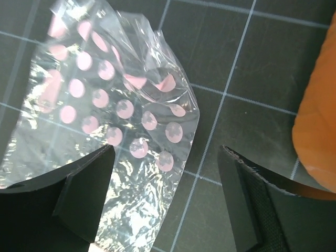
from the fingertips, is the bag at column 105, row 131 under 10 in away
Yep
